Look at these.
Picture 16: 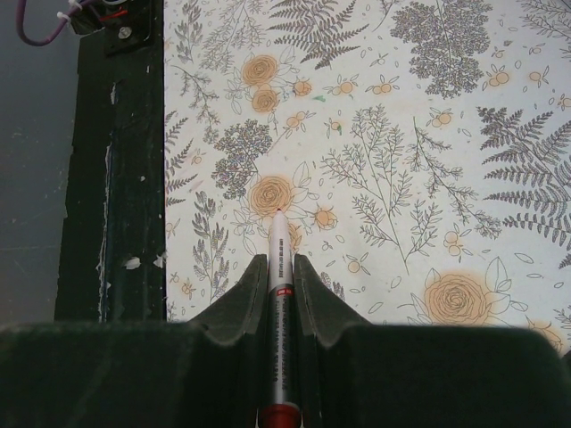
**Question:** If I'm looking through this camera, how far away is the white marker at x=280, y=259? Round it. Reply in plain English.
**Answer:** It's 13 centimeters away.

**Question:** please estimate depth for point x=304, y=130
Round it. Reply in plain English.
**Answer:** I'd say 33 centimeters.

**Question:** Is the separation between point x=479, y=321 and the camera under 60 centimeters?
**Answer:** yes

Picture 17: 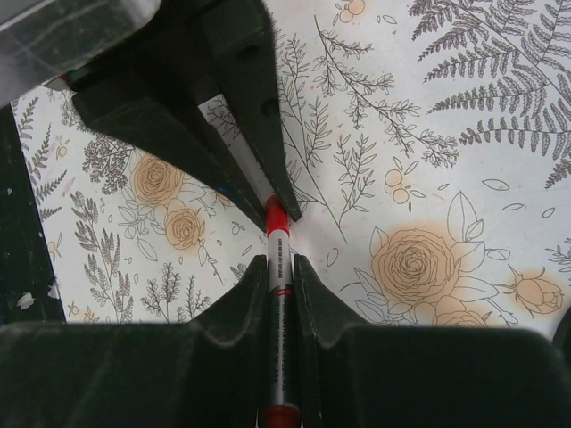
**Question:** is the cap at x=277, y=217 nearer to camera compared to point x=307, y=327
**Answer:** no

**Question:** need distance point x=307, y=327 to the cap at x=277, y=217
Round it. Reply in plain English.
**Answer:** Estimated: 11 centimeters.

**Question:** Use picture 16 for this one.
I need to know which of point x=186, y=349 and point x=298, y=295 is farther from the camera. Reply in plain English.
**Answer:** Point x=298, y=295, by depth.

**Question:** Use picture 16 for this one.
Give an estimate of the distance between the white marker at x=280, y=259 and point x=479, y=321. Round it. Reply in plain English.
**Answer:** I get 18 centimeters.

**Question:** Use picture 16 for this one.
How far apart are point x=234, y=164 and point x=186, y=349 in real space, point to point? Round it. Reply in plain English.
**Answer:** It's about 32 centimeters.

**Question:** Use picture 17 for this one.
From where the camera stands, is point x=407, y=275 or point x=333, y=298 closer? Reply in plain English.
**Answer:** It looks like point x=333, y=298 is nearer.

